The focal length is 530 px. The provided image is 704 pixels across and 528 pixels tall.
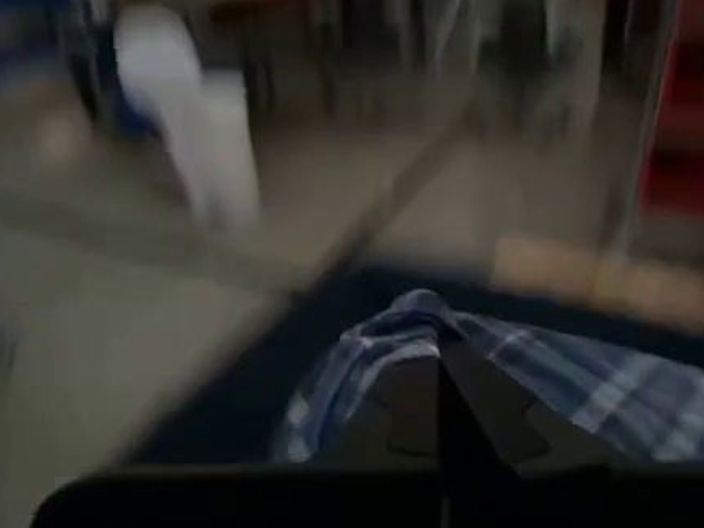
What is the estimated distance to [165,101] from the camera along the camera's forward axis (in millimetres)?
2365

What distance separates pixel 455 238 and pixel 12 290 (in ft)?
6.33

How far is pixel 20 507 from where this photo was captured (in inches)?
58.32

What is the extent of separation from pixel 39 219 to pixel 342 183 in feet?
5.30

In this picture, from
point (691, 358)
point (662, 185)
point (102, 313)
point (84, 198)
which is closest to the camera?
point (691, 358)

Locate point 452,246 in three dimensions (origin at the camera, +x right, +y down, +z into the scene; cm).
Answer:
(42.6, -7.1, 218.2)

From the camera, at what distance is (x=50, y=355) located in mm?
1978

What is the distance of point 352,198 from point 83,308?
1.28 meters

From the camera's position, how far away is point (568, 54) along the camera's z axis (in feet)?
10.91

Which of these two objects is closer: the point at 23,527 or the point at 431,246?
the point at 23,527

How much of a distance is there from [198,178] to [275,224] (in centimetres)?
42.5

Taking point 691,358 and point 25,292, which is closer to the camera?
point 691,358

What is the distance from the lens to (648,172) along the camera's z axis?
69.72 inches

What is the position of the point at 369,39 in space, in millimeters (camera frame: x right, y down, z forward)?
(130, -1550, 3627)

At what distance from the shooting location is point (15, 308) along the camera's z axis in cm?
226.5

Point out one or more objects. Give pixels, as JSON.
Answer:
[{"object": "plaid garment", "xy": [424, 318]}]

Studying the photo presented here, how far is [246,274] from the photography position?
7.332 feet

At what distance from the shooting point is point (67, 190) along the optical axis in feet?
10.44
